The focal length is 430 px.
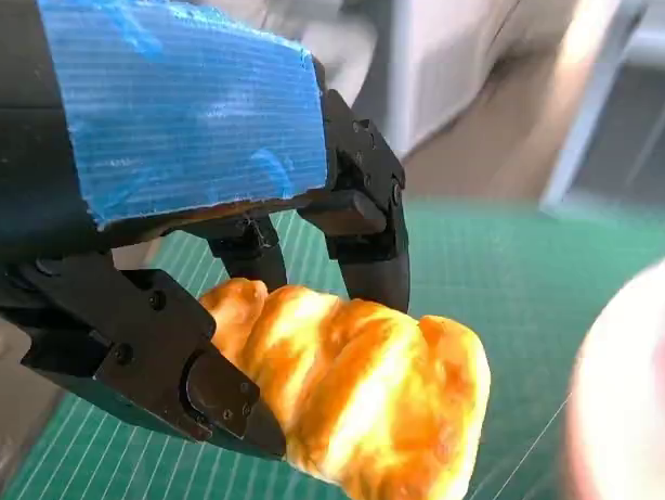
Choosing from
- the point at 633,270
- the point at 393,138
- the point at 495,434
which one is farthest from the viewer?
the point at 393,138

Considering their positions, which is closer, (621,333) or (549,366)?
(621,333)

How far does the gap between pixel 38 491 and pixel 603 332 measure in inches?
10.05

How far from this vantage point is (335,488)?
198 mm

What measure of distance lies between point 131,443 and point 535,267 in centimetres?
27.8

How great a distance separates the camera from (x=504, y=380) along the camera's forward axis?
9.39 inches

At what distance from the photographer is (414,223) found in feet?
1.12

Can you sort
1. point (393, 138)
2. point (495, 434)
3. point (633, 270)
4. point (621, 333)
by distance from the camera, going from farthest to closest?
point (393, 138), point (633, 270), point (495, 434), point (621, 333)

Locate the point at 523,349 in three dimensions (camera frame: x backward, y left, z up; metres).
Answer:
(-0.253, -0.114, -0.060)

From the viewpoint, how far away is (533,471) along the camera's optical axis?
7.99 inches

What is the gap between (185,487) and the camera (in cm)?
19.9

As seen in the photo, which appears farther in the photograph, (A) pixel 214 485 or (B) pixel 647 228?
(B) pixel 647 228

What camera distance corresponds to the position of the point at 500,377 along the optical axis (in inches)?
9.41

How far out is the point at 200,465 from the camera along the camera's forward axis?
20.7cm

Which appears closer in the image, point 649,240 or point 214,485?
point 214,485

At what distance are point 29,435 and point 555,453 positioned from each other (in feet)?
0.89

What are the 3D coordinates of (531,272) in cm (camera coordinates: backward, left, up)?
(-29.9, -14.0, -1.6)

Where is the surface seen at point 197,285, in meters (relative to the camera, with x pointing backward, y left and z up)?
(-0.297, 0.095, -0.025)

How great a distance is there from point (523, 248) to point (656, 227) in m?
0.12

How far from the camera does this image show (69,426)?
221 mm

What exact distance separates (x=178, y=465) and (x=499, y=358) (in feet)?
0.61

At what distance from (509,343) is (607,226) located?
0.16 meters

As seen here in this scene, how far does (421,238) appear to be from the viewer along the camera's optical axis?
0.33 meters
